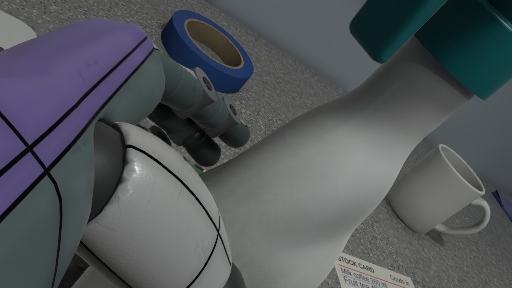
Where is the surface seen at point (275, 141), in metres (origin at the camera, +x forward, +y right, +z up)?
(0.151, 0.007, 0.001)

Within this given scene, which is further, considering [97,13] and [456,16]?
[97,13]

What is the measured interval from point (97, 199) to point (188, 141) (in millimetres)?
127

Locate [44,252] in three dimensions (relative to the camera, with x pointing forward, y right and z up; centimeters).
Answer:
(6.7, -3.2, -1.6)

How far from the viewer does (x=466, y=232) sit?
57.5cm

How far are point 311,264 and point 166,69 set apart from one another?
0.089 meters

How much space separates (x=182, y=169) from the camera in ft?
0.317

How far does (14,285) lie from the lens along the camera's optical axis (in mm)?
62

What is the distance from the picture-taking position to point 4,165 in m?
0.063

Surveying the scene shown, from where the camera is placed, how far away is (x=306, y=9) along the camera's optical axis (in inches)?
27.72

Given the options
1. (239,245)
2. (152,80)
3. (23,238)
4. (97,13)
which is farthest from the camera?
(97,13)

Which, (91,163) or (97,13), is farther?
(97,13)

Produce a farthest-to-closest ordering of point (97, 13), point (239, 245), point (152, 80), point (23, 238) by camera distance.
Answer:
point (97, 13) → point (239, 245) → point (152, 80) → point (23, 238)

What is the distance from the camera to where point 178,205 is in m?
0.093

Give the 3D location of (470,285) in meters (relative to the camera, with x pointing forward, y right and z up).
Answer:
(0.581, 0.278, -0.183)

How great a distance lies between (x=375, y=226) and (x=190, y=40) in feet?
0.973

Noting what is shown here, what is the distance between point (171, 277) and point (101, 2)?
1.425 feet

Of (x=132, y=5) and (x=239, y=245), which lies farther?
(x=132, y=5)

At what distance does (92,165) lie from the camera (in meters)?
0.080

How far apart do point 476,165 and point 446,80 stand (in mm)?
1006

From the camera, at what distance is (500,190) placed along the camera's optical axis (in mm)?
1086

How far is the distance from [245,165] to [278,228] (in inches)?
0.92

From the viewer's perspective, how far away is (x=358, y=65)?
79.1 cm
